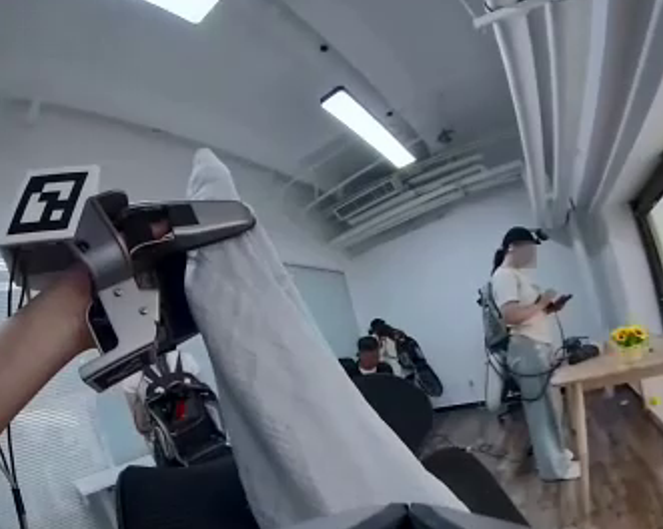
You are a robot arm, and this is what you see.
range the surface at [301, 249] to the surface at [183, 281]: 3.8 meters
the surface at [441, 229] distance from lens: 4.0 meters
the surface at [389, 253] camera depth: 4.4 meters
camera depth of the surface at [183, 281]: 0.3 meters
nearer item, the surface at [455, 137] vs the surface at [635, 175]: the surface at [635, 175]
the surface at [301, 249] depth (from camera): 4.1 meters
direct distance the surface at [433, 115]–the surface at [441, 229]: 1.5 meters
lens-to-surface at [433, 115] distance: 3.1 meters
